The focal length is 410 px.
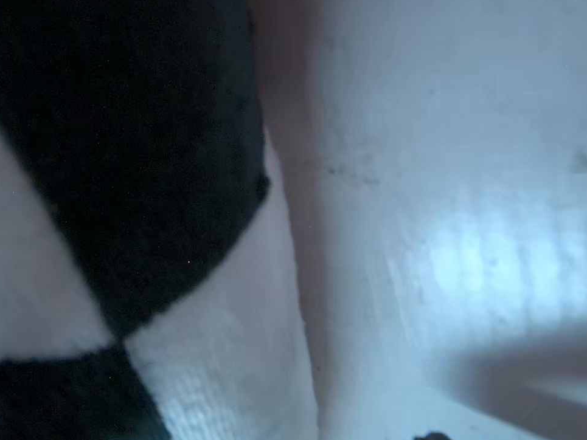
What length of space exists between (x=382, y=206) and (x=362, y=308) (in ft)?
0.109

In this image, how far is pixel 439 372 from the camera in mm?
108

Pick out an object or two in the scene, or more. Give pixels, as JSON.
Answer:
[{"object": "checkered roll", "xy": [72, 114]}]

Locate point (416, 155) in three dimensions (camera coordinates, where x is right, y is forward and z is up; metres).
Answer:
(0.022, 0.079, 0.011)

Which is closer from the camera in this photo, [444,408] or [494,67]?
[494,67]

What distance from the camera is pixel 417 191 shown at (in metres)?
0.084

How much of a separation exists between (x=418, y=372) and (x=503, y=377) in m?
0.022

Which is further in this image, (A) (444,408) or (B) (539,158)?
(A) (444,408)

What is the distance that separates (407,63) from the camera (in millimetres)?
69

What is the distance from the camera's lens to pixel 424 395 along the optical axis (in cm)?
11.5

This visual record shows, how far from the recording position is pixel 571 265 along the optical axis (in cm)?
7.3

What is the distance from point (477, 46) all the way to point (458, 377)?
73 millimetres

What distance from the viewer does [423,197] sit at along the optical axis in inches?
3.32

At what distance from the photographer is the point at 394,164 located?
0.275 feet

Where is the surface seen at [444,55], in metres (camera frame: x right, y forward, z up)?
(0.022, 0.065, 0.023)

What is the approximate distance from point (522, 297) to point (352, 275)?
0.128ft

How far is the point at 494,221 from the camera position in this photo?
77 millimetres
